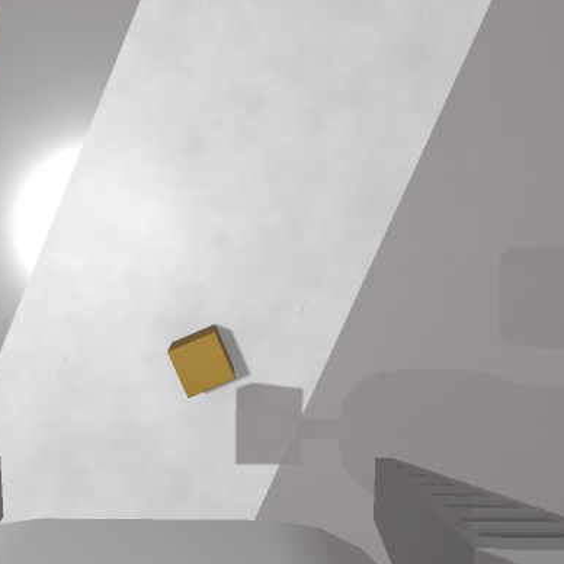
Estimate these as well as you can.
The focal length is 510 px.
how far left or right do the fingers have to go to be in line with point (558, 432)
269 mm to the right
The block — how far ahead of the fingertips along the approach axis?
About 209 mm
how far ahead along the gripper direction is point (558, 432)
About 247 mm
